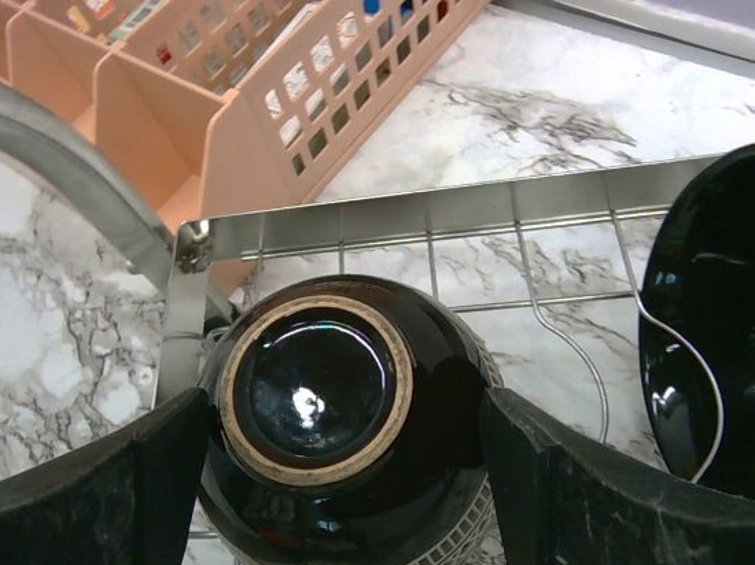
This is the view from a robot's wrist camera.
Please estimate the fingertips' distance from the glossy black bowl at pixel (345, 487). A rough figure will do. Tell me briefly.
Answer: Looks like 27mm.
